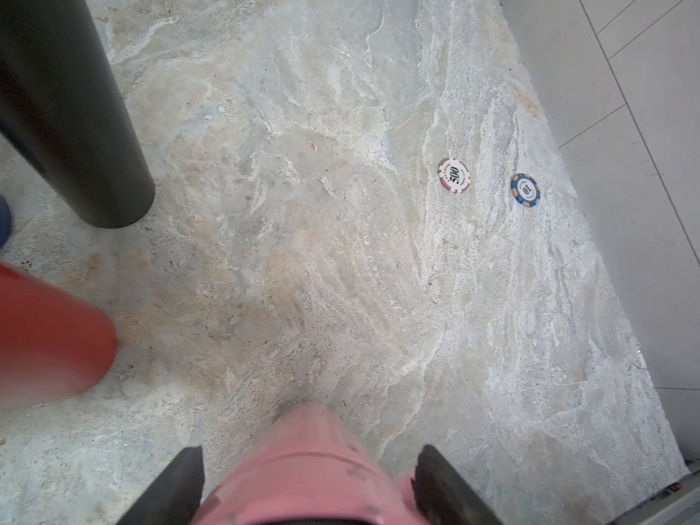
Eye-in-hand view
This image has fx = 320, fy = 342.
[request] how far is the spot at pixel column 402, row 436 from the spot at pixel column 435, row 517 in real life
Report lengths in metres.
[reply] 0.208m.
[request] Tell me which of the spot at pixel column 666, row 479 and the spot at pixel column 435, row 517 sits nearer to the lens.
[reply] The spot at pixel column 435, row 517.
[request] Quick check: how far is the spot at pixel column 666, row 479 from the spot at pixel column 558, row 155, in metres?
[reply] 0.359m.
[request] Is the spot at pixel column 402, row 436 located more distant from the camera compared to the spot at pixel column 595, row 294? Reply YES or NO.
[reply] NO.
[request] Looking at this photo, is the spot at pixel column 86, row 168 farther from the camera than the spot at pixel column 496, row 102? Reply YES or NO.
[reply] NO.
